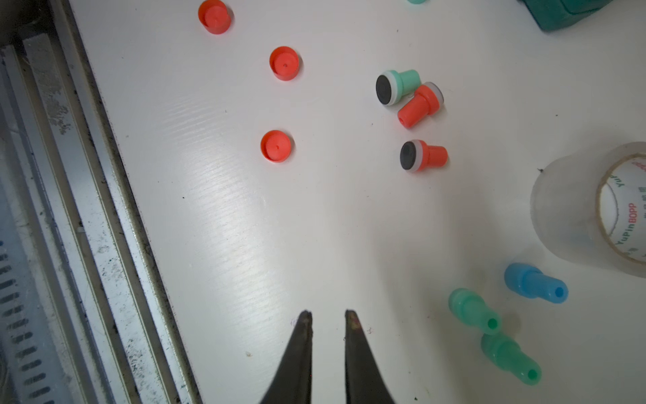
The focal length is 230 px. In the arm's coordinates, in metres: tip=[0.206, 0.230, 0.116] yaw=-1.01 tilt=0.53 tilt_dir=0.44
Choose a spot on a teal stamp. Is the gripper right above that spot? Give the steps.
Teal stamp: at (398, 86)
Going straight down, the gripper lands at: (320, 266)
Offset right in the image ≈ 0.063 m
Offset up in the image ≈ 0.146 m
Image right, in the arm's axes = (cos(yaw), sin(yaw)) = (cos(-1.01), sin(-1.01)) = (0.532, -0.847)
Image up, in the arm's axes = (-sin(yaw), cos(yaw)) = (0.847, 0.532)
Move = offset right × image right + offset up × image up = 0.063 × (0.532, -0.847) + 0.146 × (0.847, 0.532) = (0.157, 0.024) m
New position = tip + move = (0.206, 0.230) + (0.157, 0.024) = (0.363, 0.254) m
Distance to move = √(0.157² + 0.024²) = 0.159 m
Lined up (within 0.02 m)? 0.159 ≥ 0.02, so no
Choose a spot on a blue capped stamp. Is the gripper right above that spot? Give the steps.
Blue capped stamp: at (534, 283)
Going straight down, the gripper lands at: (320, 266)
Offset right in the image ≈ 0.175 m
Offset up in the image ≈ -0.009 m
Image right, in the arm's axes = (cos(yaw), sin(yaw)) = (cos(-1.01), sin(-1.01)) = (0.532, -0.847)
Image up, in the arm's axes = (-sin(yaw), cos(yaw)) = (0.847, 0.532)
Move = offset right × image right + offset up × image up = 0.175 × (0.532, -0.847) + (-0.009) × (0.847, 0.532) = (0.085, -0.153) m
New position = tip + move = (0.206, 0.230) + (0.085, -0.153) = (0.291, 0.077) m
Distance to move = √(0.085² + (-0.153)²) = 0.175 m
Lined up (within 0.02 m)? 0.175 ≥ 0.02, so no
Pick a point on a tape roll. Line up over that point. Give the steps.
Tape roll: at (573, 206)
Going straight down, the gripper lands at: (320, 266)
Offset right in the image ≈ 0.198 m
Offset up in the image ≈ 0.050 m
Image right, in the arm's axes = (cos(yaw), sin(yaw)) = (cos(-1.01), sin(-1.01)) = (0.532, -0.847)
Image up, in the arm's axes = (-sin(yaw), cos(yaw)) = (0.847, 0.532)
Move = offset right × image right + offset up × image up = 0.198 × (0.532, -0.847) + 0.050 × (0.847, 0.532) = (0.148, -0.141) m
New position = tip + move = (0.206, 0.230) + (0.148, -0.141) = (0.354, 0.089) m
Distance to move = √(0.148² + (-0.141)²) = 0.204 m
Lined up to begin with (within 0.02 m)? 0.204 ≥ 0.02, so no
